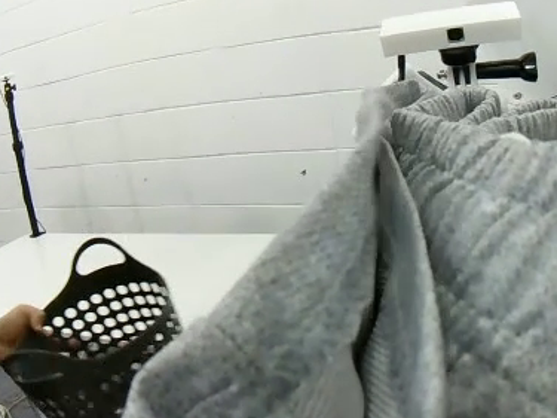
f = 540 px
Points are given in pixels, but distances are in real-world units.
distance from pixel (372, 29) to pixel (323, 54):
7 in
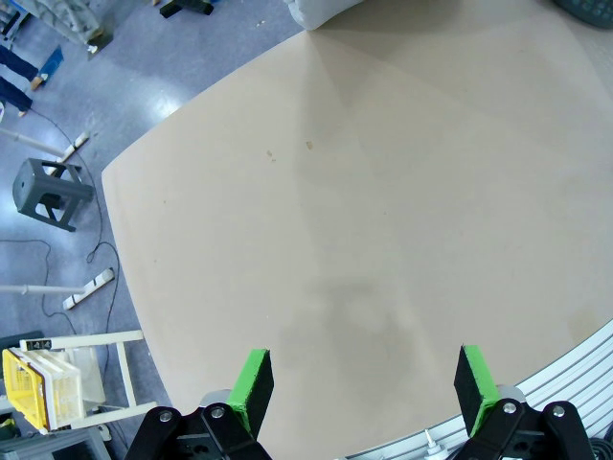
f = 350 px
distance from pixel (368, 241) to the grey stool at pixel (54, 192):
73 in
